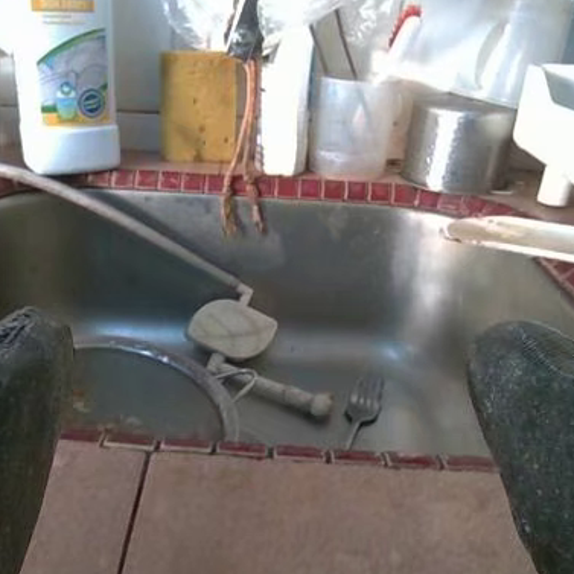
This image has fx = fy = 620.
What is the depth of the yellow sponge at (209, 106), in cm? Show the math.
True size ≈ 6.1 cm
Opposite edges: (162, 106), (235, 106)
Apparent size = 235 − 162 = 73 px
Distance from the camera = focal length × true size / apparent size = 620 × 6.1 / 73 = 51.8 cm
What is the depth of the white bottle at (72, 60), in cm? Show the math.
True size ≈ 7.0 cm
Opposite edges: (15, 63), (112, 59)
Apparent size = √((112 − 15)² + (63 − 59)²) = 97 px
Distance from the camera = focal length × true size / apparent size = 620 × 7.0 / 97 = 44.7 cm
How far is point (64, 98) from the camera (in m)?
0.46
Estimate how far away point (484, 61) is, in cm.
46.2
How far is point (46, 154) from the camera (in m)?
0.47
